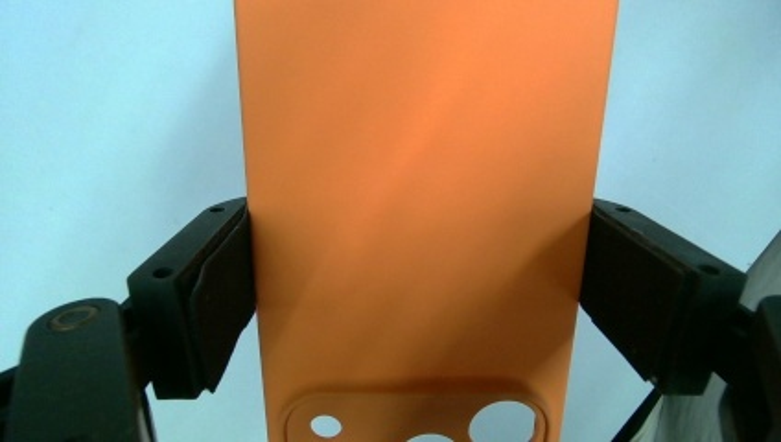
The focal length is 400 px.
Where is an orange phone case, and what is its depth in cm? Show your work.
Pixel: (424, 104)
Endpoints: (253, 221), (586, 221)
Size in pixels = 586 - 253 = 333 px
True size ~ 6.9 cm
Distance from the camera = focal length * true size / size in pixels = 400 * 6.9 / 333 = 8.3 cm
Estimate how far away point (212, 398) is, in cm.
22.6
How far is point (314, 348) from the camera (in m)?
0.089
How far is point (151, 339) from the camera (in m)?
0.065
